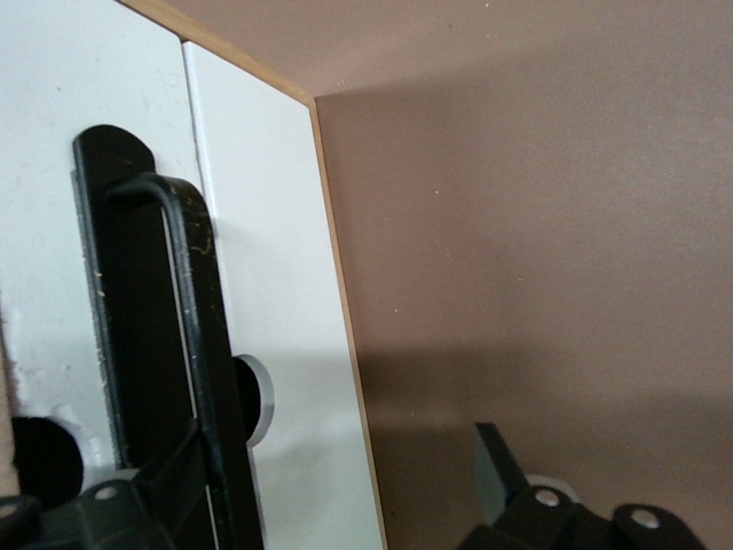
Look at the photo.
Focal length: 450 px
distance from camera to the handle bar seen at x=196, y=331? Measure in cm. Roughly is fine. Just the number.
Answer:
13
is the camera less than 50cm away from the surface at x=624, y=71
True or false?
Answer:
true
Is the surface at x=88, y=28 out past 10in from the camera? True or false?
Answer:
false
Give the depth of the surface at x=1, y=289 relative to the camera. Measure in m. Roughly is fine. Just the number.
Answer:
0.12
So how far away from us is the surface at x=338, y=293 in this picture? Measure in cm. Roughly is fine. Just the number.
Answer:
28
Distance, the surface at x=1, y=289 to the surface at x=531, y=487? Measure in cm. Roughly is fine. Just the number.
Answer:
15
